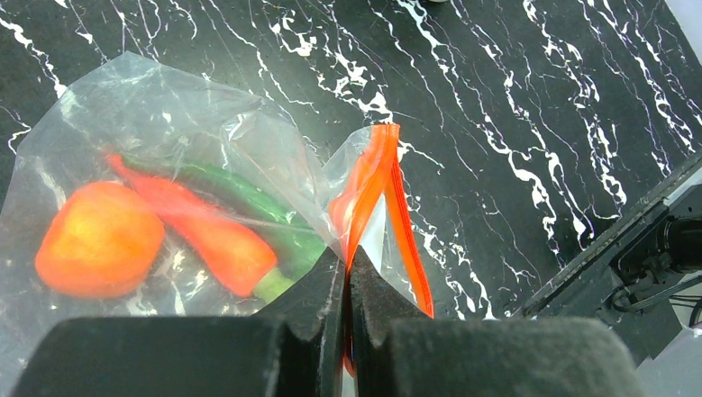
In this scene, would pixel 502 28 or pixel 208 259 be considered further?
pixel 502 28

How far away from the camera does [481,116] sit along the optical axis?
402 mm

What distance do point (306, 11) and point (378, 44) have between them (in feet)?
0.240

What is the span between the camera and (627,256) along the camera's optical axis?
427mm

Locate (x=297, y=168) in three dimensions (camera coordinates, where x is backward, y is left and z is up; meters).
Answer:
(-0.329, 0.045, 0.025)

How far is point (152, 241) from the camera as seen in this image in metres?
0.280

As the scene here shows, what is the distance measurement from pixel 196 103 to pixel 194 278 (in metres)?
0.138

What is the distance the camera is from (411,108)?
0.376m

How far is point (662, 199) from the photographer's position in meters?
0.467

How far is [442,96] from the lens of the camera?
39.1cm

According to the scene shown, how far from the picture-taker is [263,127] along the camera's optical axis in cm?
32.6

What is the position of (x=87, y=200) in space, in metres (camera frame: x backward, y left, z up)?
(-0.274, 0.186, -0.001)

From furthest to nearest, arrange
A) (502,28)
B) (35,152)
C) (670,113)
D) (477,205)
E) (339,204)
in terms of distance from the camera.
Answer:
(670,113), (502,28), (477,205), (35,152), (339,204)

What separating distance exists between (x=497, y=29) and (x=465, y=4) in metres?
0.046

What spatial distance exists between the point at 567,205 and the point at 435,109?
0.181m

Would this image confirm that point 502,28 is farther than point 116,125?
Yes

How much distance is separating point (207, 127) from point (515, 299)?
0.321m

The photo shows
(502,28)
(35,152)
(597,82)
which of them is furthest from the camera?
(597,82)

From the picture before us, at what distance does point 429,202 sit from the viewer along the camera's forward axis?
364mm

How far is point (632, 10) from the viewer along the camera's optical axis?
20.31 inches

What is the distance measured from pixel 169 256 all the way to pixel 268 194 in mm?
84

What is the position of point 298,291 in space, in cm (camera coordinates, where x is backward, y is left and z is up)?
(-9.6, 1.3, -2.3)

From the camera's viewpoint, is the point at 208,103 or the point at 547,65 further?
the point at 547,65
